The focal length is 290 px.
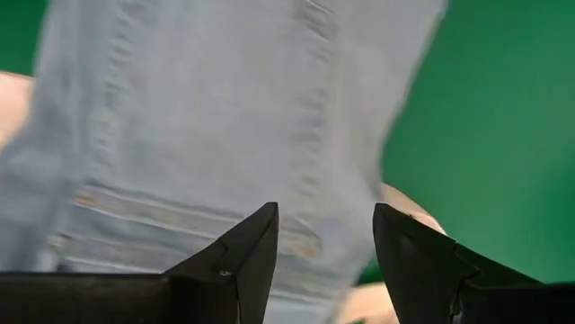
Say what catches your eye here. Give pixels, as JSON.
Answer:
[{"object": "light blue jeans", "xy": [225, 117]}]

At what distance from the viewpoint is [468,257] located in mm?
63

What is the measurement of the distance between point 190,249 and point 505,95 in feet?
0.895

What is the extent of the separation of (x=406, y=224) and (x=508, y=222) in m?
0.217

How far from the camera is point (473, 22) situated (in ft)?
0.742

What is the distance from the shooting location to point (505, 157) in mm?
233

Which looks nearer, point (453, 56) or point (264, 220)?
point (264, 220)

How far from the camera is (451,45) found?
0.227 m

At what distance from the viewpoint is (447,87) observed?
9.02 inches

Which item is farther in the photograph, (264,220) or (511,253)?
(511,253)

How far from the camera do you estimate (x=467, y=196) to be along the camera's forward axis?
0.773 feet

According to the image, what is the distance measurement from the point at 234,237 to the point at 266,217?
0.052 ft

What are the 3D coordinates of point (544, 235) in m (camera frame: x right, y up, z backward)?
(0.211, -0.059, -0.239)

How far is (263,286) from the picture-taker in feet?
0.268

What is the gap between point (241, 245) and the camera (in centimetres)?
7.0

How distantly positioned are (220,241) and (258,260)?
1.1 cm

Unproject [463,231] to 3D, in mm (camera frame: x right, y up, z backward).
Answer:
(143, -55, -238)

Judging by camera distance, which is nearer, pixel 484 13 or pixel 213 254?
pixel 213 254
